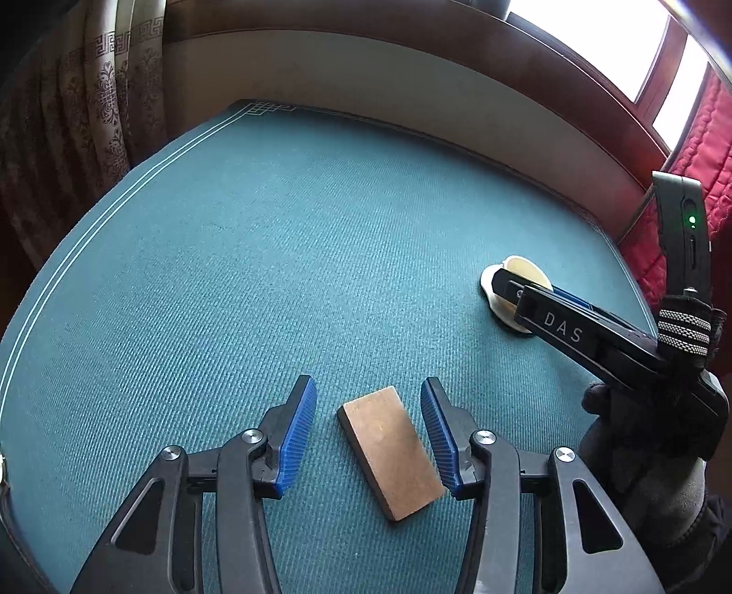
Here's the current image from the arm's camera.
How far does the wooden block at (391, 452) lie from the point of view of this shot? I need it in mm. It's roughly 113 mm from the lens.
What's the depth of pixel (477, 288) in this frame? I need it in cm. Roughly 20.7 cm.
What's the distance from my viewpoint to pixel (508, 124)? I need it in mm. Close to 368 mm.
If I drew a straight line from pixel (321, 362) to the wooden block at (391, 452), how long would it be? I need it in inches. I get 2.3 in.
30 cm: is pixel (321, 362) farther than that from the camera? No
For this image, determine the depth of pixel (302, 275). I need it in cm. I'd say 17.6 cm.
